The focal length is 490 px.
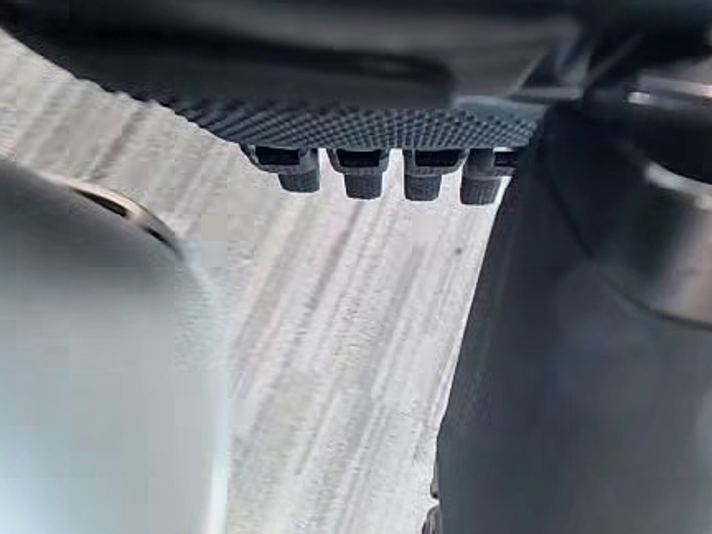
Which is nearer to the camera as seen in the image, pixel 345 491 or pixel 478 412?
pixel 478 412

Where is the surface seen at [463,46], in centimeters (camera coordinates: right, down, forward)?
(1.0, -1.9, 4.2)

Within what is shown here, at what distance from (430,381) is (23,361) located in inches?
26.43

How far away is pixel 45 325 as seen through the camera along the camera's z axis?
158mm

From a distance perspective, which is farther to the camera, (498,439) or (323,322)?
(323,322)

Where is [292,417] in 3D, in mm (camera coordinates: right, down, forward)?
(-82, 199, 656)

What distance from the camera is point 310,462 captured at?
66.2 cm

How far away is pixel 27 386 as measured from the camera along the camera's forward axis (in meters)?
0.14

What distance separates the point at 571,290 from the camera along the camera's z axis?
0.05m

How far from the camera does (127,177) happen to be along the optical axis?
58.8cm

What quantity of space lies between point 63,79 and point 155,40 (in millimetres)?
625

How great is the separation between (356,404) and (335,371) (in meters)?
0.06

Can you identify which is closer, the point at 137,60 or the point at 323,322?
the point at 137,60

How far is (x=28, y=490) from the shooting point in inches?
5.40

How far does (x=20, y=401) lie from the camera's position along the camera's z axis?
137mm

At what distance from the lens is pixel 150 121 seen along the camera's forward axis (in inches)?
23.75

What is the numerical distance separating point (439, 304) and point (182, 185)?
41.1 cm

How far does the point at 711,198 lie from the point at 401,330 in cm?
71.4

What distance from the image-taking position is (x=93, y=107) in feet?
1.90

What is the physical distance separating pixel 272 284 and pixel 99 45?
0.61 meters

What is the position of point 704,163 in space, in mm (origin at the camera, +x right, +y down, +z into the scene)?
(31, -9, 40)
